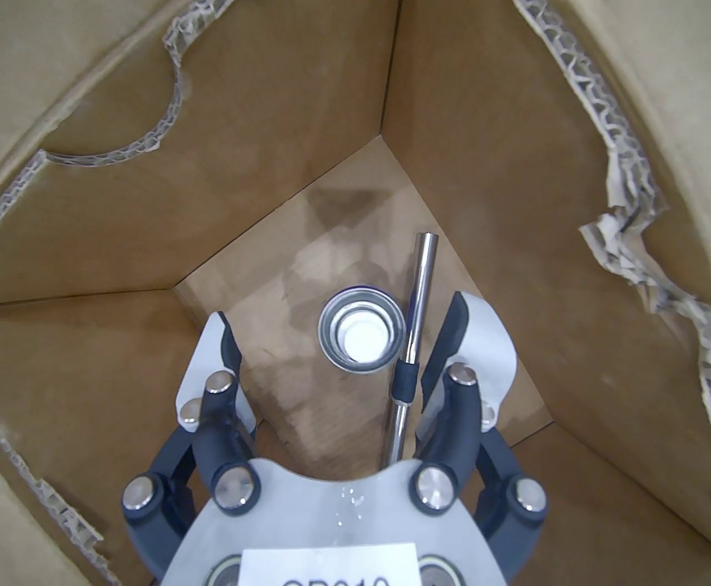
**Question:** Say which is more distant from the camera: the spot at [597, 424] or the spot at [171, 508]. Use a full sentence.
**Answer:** Comparing how far the spot at [597, 424] and the spot at [171, 508] are from the camera, the farther is the spot at [597, 424].

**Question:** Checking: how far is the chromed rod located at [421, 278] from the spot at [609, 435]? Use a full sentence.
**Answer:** The straight-line distance between the chromed rod located at [421, 278] and the spot at [609, 435] is 15.4 centimeters.

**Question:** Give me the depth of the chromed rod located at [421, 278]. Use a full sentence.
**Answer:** The estimated depth of the chromed rod located at [421, 278] from the camera is 20.7 centimeters.

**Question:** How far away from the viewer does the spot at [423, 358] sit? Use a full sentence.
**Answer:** The spot at [423, 358] sits 23.1 centimeters from the camera.

